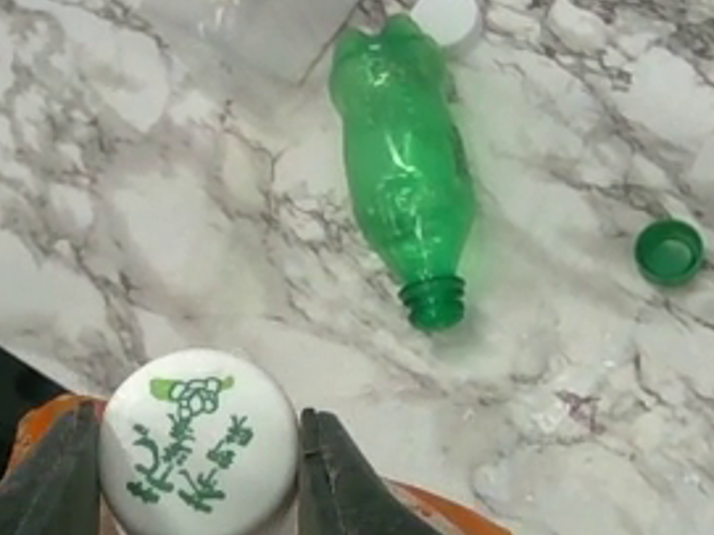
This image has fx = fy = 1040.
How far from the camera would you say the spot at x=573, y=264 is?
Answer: 51.8 cm
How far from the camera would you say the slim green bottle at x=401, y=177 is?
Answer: 50.2 cm
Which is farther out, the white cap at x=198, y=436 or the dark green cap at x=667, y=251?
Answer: The dark green cap
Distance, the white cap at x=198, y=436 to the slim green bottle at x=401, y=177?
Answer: 37.4 cm
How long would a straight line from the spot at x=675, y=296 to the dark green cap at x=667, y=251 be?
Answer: 2.1 cm
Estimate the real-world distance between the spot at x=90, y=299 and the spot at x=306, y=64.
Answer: 18.5 cm
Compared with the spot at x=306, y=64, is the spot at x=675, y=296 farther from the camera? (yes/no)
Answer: No
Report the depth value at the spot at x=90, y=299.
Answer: 59.4 cm
